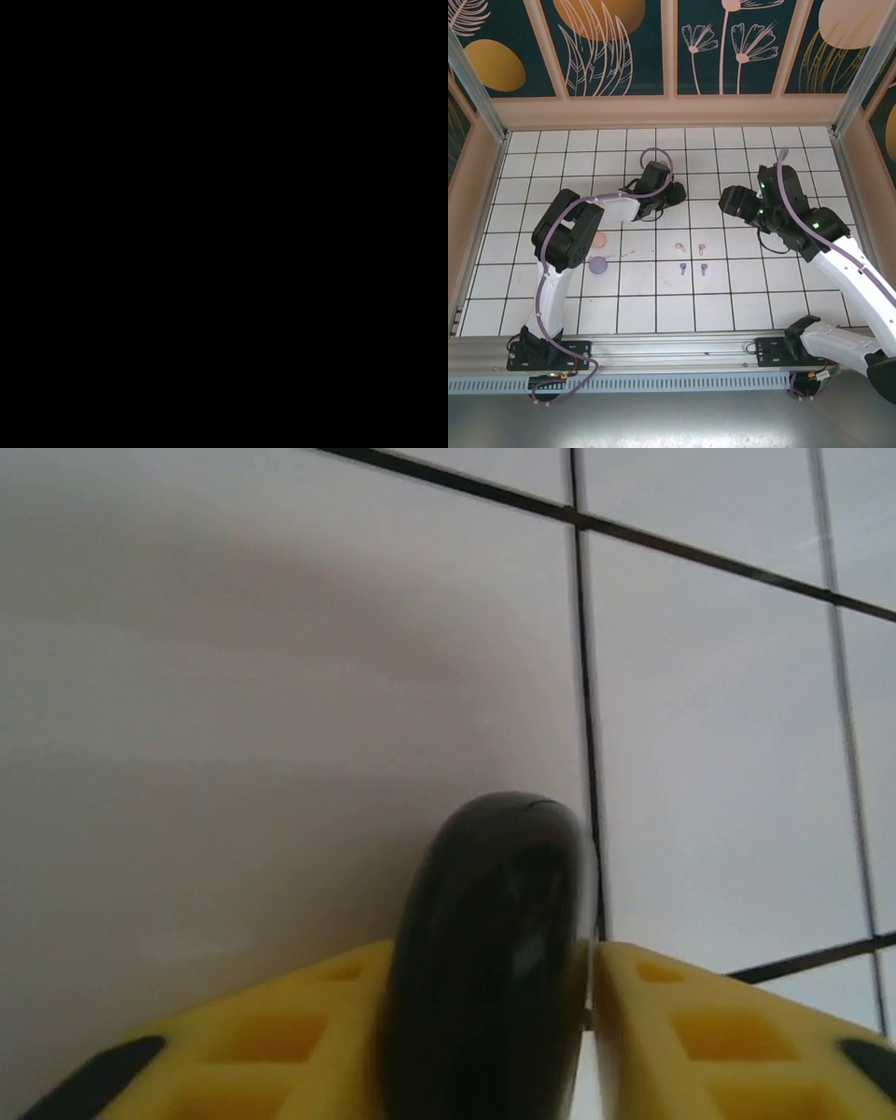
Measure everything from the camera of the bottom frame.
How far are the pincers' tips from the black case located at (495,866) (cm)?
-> 2.2 cm
